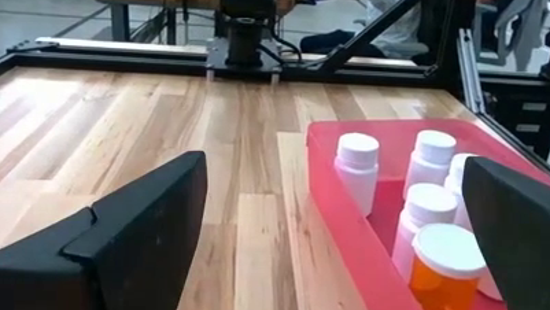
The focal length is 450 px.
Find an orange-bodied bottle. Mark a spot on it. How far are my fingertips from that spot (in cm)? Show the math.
Where the fingertips would meet: at (343, 179), depth: about 11.0 cm
Orange-bodied bottle: at (450, 262), depth: about 26.9 cm
Forward = object depth - fingertip depth = 26.9 - 11.0 = 15.9 cm
Right of the fingertips: about 8.0 cm
Down from the fingertips: about 7.9 cm
Distance = sqrt(forward^2 + right^2 + down^2) = sqrt(15.9^2 + 8.0^2 + 7.9^2) = 19.5 cm
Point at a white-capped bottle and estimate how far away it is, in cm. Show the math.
Pixel: (434, 143)
Opposite edges: (410, 161), (447, 172)
Size in the image = sqrt((447 - 410)^2 + (172 - 161)^2) = 39 px
True size: about 3.3 cm
Depth = focal length * true size / size in the image = 450 * 3.3 / 39 = 38.1 cm
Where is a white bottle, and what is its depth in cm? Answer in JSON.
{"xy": [431, 205], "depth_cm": 31.8}
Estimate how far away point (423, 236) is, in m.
0.290
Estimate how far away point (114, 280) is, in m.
0.064
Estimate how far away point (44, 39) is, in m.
0.806
